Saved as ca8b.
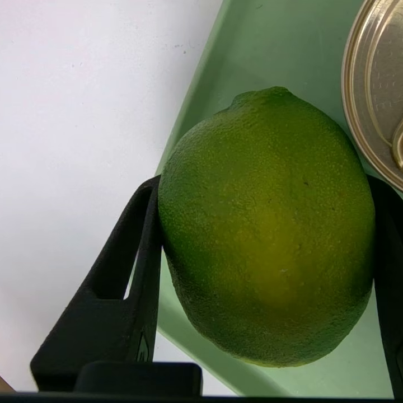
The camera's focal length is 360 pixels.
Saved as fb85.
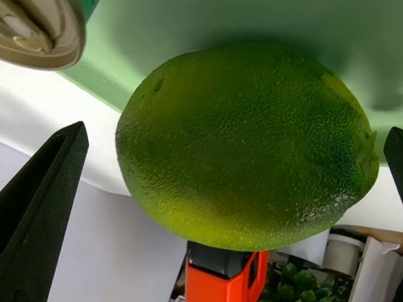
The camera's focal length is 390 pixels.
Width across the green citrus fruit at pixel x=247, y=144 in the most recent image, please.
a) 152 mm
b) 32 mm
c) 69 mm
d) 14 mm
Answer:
c
